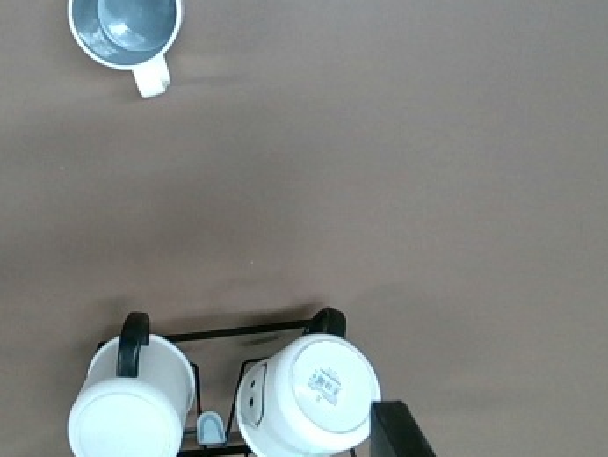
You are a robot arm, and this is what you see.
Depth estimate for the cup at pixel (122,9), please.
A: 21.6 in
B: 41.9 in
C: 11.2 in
A
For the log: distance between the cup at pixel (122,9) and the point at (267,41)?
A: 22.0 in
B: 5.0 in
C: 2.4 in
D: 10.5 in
B
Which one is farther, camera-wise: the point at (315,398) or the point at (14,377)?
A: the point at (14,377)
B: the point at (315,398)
A
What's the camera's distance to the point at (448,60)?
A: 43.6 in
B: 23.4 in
B
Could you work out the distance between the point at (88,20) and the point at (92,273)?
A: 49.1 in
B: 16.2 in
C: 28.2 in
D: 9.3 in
D
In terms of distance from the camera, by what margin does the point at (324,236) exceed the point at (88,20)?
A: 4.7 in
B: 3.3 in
A
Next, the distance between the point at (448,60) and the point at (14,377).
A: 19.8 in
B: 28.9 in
A
